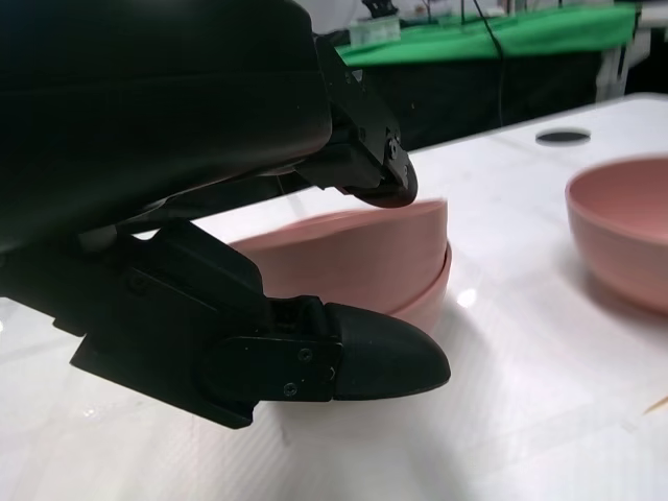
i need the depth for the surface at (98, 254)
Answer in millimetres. 74 mm
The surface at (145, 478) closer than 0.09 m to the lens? No
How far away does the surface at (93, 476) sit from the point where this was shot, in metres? 0.183 m
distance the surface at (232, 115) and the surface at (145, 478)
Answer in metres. 0.179 m
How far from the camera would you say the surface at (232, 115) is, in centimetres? 6.7 cm
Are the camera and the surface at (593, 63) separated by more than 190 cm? No
